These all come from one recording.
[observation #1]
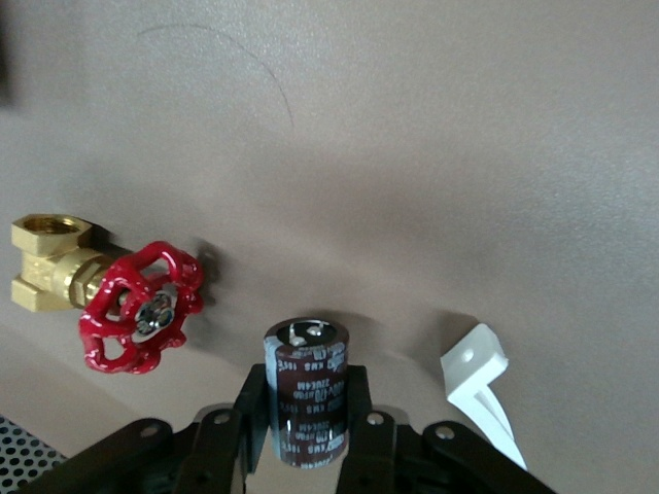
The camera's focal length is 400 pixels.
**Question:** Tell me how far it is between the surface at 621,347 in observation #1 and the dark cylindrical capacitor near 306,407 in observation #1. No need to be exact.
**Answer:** roughly 13 cm

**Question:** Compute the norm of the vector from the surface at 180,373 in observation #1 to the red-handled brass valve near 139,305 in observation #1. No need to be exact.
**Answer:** roughly 7 cm

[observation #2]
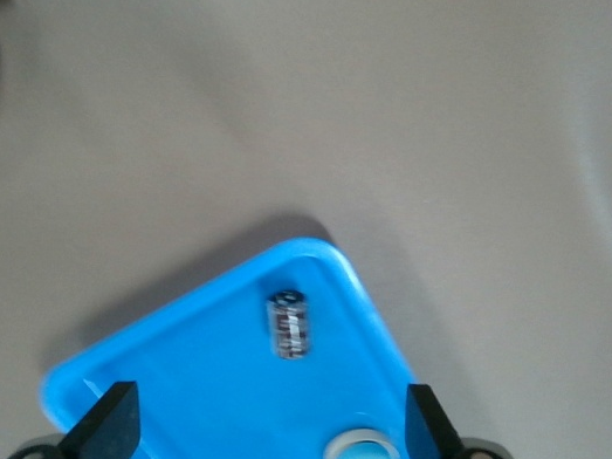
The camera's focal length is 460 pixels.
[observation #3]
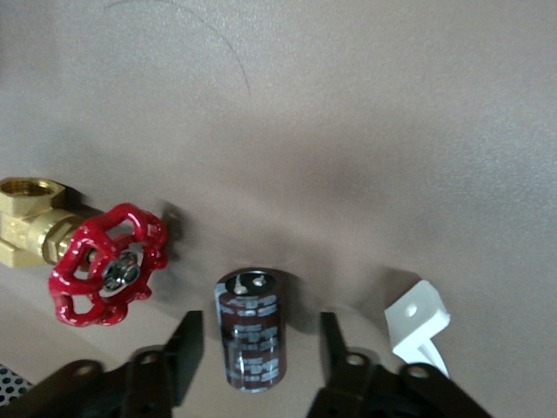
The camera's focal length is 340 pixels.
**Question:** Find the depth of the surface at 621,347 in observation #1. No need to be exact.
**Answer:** roughly 16 cm

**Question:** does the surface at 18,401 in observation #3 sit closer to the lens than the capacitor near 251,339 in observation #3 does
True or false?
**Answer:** true

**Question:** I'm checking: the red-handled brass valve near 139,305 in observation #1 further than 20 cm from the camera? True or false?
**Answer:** false

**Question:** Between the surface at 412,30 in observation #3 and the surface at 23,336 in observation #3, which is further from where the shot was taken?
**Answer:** the surface at 23,336 in observation #3

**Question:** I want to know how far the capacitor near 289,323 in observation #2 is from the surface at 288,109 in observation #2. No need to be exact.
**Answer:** roughly 16 cm

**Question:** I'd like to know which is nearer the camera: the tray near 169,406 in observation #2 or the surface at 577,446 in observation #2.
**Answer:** the tray near 169,406 in observation #2

